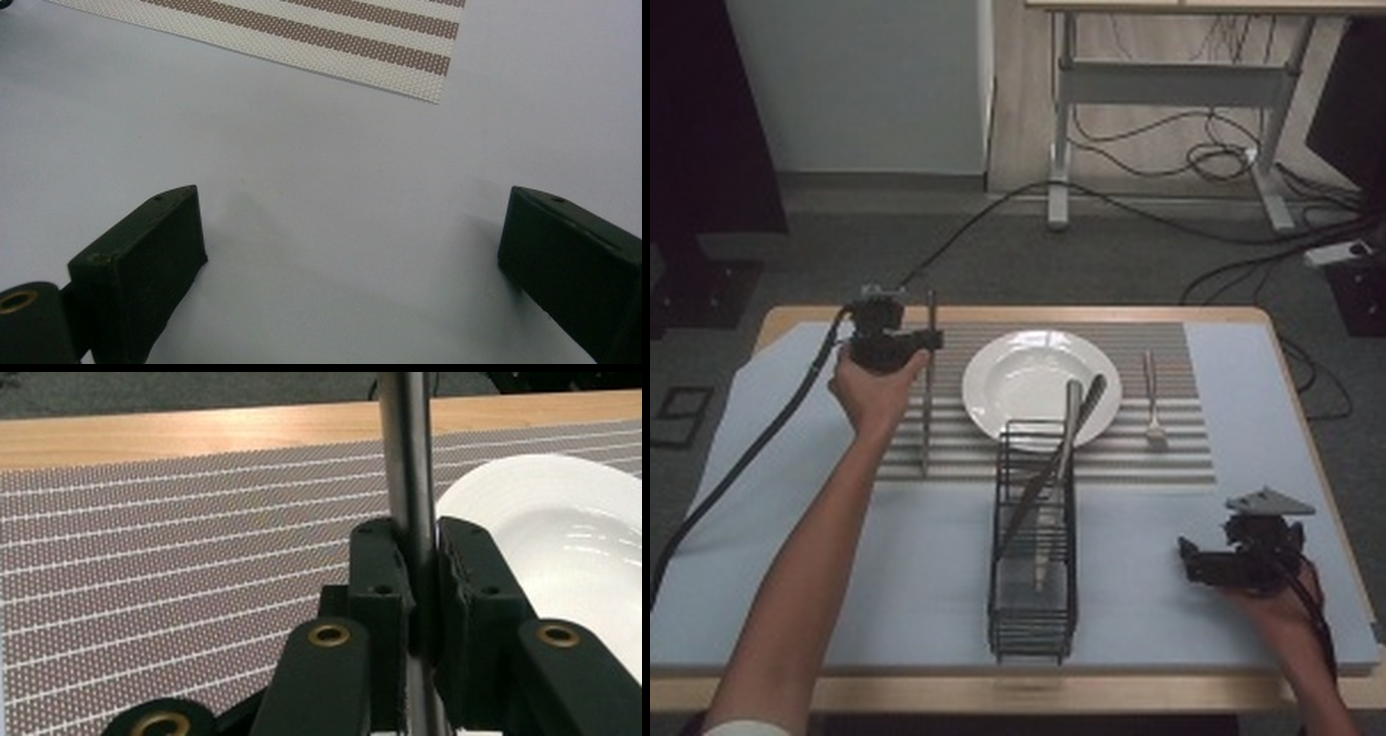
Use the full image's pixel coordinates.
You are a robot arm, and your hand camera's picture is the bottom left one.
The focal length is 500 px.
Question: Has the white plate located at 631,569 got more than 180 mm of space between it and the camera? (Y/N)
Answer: Y

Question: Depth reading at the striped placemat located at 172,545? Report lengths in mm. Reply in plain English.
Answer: It's roughly 221 mm from the lens.

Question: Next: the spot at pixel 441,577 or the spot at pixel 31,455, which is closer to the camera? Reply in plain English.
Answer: The spot at pixel 441,577 is closer.

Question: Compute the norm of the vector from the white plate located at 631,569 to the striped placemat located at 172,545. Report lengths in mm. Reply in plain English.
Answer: The distance is about 230 mm.

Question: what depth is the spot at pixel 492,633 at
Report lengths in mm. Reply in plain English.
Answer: 79 mm or so.

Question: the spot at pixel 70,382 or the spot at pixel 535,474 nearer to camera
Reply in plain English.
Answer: That's the spot at pixel 535,474.

